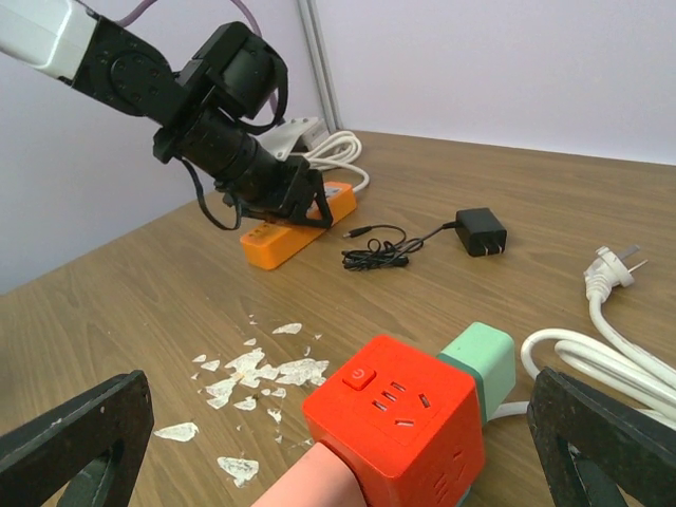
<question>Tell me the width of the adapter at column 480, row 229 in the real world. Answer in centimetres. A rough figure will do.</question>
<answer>about 5 centimetres</answer>
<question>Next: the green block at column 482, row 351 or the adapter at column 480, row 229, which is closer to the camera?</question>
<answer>the green block</answer>
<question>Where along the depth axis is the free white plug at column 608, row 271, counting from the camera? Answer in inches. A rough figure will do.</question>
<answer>about 12 inches</answer>
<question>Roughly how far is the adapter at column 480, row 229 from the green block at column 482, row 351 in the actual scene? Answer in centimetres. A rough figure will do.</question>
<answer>about 20 centimetres</answer>
